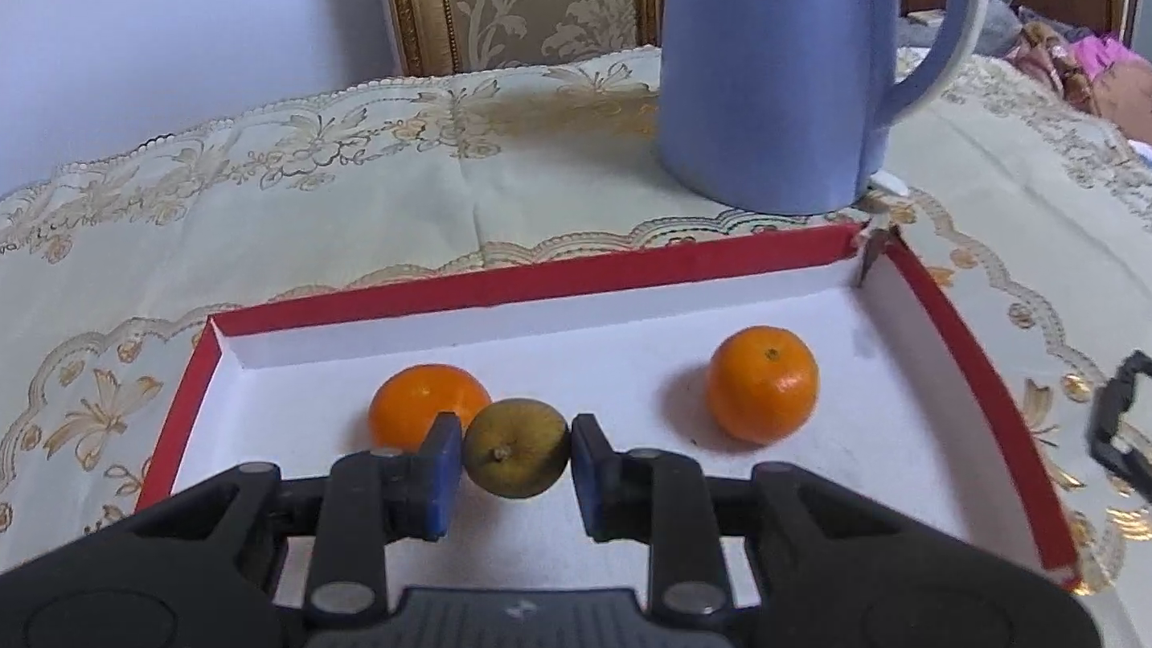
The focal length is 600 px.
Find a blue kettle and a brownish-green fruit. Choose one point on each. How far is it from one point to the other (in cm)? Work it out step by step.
Blue kettle: at (780, 96), depth: about 29.0 cm
Brownish-green fruit: at (518, 441), depth: about 13.7 cm
Difference across the image: about 19.6 cm
Depth difference = 29.0 - 13.7 = 15.3 cm
Distance = sqrt(difference across the image^2 + depth difference^2) = sqrt(19.6^2 + 15.3^2) = 24.9 cm
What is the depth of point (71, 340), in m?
0.303
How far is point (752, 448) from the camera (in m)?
0.210
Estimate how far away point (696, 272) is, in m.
0.259
